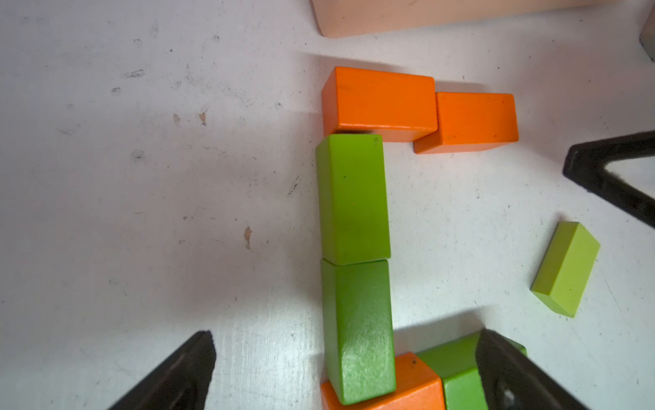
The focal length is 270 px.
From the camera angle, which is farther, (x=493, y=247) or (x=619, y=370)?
(x=619, y=370)

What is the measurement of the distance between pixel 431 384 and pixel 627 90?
30.7 cm

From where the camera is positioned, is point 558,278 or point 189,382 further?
point 558,278

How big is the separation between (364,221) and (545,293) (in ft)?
0.501

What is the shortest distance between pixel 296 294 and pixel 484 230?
13.4 centimetres

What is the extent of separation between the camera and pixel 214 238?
0.142 meters

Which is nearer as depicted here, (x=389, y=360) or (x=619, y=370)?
(x=389, y=360)

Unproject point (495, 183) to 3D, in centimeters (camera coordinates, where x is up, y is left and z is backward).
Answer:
(1.5, -12.2, -18.9)

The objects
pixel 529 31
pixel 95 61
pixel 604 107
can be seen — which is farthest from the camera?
pixel 604 107

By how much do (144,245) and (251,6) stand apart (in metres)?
0.129

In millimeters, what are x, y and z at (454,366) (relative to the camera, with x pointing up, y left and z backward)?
(-83, -71, -151)

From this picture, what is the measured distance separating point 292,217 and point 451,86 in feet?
0.450

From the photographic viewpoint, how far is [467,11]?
0.167m

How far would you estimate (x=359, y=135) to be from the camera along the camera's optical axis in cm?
13.3

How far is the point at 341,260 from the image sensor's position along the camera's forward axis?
0.424ft

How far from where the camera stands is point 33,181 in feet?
0.408

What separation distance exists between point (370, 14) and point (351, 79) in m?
0.040

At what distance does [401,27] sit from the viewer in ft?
0.531

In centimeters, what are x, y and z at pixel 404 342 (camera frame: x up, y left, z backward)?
(-7.8, -4.8, -16.8)

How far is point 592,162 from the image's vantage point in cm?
12.9

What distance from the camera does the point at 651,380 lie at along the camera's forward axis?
0.747 feet

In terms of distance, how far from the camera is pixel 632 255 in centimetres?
22.7

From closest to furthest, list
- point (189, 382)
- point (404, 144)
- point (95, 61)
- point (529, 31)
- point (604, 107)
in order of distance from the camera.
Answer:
1. point (189, 382)
2. point (95, 61)
3. point (404, 144)
4. point (529, 31)
5. point (604, 107)
